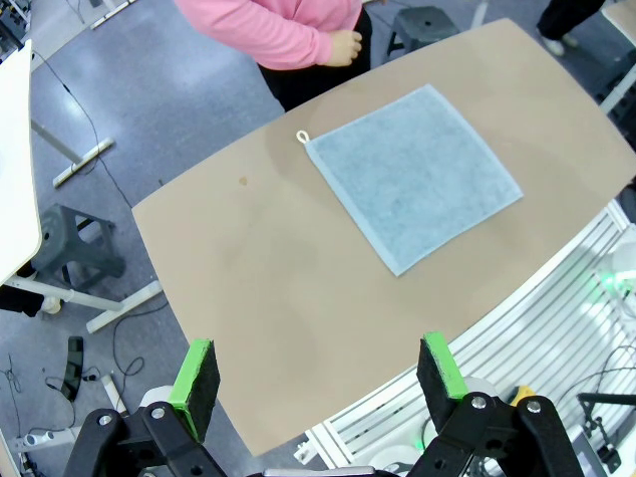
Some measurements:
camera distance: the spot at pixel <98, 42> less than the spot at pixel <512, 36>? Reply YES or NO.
NO
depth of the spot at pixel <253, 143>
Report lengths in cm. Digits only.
78.8
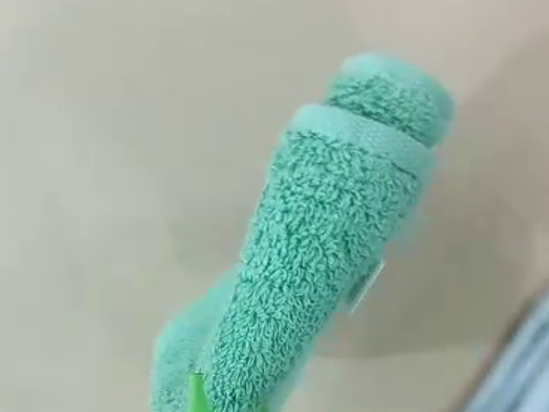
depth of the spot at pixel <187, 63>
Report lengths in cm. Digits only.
37.6
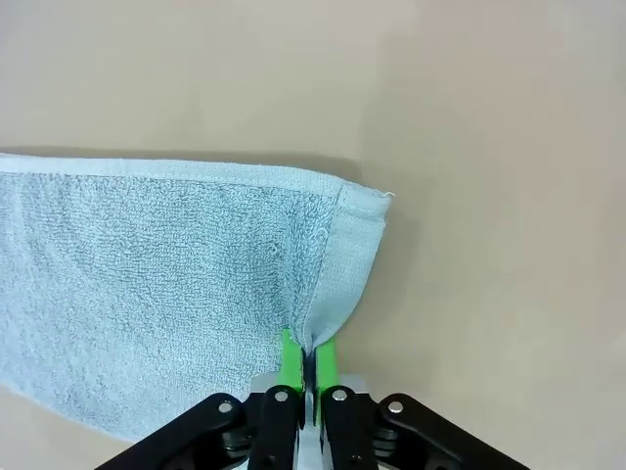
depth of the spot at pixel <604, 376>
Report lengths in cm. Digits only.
15.7
